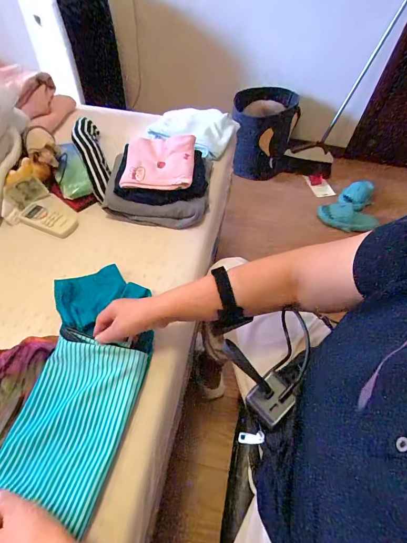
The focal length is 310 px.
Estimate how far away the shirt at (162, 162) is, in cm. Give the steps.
Opposite edges: (125, 163), (194, 163)
Physical size ≈ 15.4 cm
Size in the image = 194 − 125 = 69 px
Depth = focal length × physical size ÷ size in the image = 310 × 15.4 ÷ 69 = 69.2 cm
